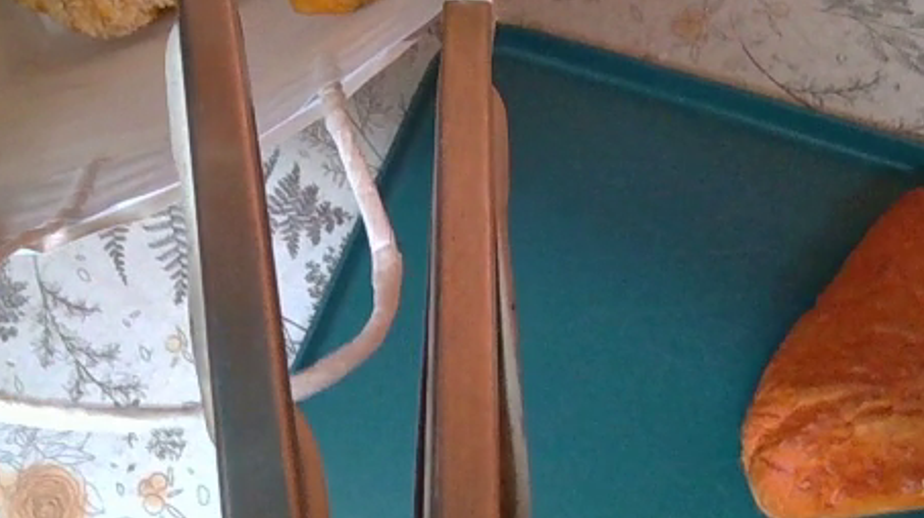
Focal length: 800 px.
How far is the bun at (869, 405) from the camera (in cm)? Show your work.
Actual size ≈ 10.7 cm
Edge pixels: (869, 231), (869, 514)
Apparent size = 514 - 231 = 283 px
Depth = focal length * actual size / apparent size = 800 * 10.7 / 283 = 30.2 cm
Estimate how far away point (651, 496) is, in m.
0.316
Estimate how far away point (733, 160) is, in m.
0.346
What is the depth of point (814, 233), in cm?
33.3
